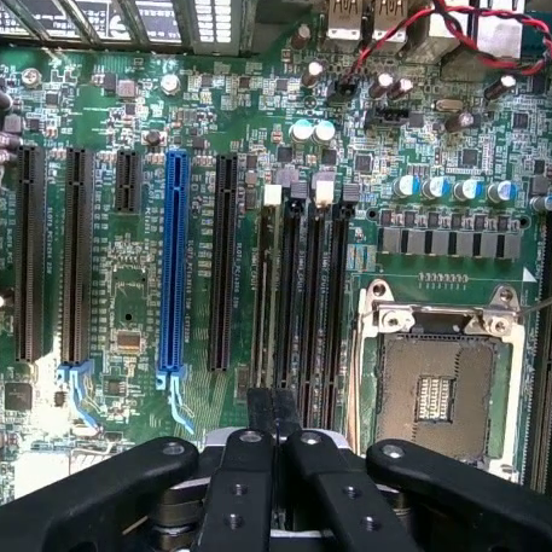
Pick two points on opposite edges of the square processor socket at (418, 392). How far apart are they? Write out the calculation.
Physical size ≈ 5.0 cm
Edge pixels: (379, 389), (490, 400)
Size in the image = √((490 - 379)² + (400 - 389)²) = 112 px
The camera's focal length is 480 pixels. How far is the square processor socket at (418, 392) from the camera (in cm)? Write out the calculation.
Depth = focal length · physical size / size in the image = 480 · 5.0 / 112 = 21.4 cm
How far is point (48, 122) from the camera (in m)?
0.197
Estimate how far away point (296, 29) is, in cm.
19.6
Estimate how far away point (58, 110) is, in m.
0.197
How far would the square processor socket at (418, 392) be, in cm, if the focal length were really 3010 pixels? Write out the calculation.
Depth = focal length · physical size / size in the image = 3010 · 5.0 / 112 = 134.4 cm
